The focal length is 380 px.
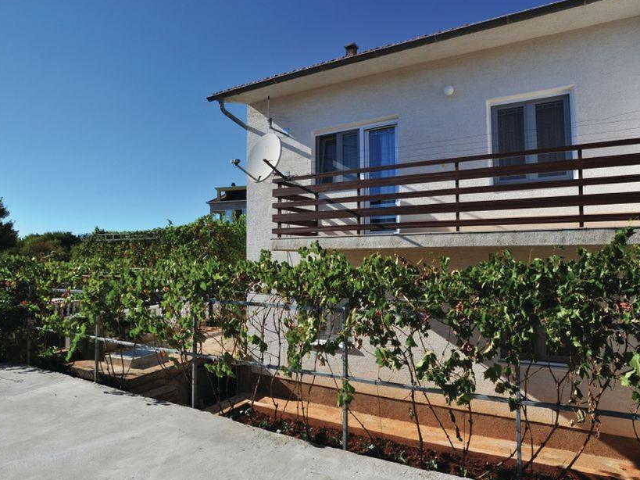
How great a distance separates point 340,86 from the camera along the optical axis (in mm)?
8528

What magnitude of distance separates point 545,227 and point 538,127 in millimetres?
1840

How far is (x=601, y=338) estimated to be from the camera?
3.00 metres

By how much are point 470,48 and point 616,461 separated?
282 inches

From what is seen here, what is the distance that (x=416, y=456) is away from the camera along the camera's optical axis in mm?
5142

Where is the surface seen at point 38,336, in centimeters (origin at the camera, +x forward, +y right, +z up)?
(780, -544, -188)

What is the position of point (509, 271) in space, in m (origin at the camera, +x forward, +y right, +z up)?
(3.32, 1.71, -0.28)

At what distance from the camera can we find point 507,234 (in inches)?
210

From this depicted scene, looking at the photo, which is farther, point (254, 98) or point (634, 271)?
point (254, 98)

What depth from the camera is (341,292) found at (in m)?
4.30

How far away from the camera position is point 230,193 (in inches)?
1625

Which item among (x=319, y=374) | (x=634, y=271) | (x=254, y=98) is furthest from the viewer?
(x=254, y=98)

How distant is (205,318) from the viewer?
17.7 ft

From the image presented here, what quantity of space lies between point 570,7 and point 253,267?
20.2 ft

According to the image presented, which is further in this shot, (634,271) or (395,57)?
(395,57)

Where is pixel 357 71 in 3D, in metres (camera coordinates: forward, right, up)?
(7.91, 0.79, 3.51)

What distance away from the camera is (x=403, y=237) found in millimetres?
6199

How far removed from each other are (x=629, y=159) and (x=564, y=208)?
1587mm

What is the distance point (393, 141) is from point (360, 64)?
1.67 m

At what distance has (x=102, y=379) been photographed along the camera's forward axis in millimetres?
7061

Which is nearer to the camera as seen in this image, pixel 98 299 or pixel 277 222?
pixel 98 299

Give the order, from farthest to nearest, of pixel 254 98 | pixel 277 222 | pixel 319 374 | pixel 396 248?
pixel 254 98 > pixel 277 222 > pixel 396 248 > pixel 319 374

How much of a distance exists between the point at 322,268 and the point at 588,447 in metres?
5.06
